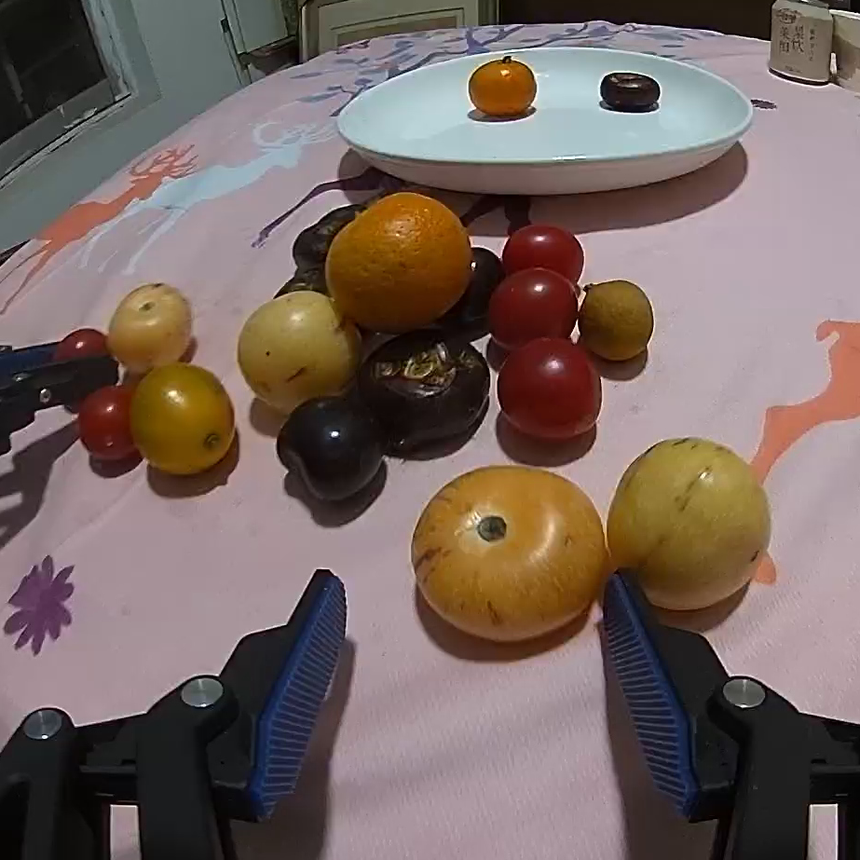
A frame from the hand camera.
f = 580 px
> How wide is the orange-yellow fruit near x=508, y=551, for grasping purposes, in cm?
Around 4.3 cm, I'd say.
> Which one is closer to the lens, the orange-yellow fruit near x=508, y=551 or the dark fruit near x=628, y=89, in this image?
Looks like the orange-yellow fruit.
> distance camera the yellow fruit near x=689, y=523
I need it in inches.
Looks like 4.3 in.
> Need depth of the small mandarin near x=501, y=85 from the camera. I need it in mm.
Close to 326 mm.
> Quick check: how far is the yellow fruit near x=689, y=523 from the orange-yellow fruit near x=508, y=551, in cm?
Best guess: 3.8 cm.
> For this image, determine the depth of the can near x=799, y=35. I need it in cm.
Looks like 38.6 cm.
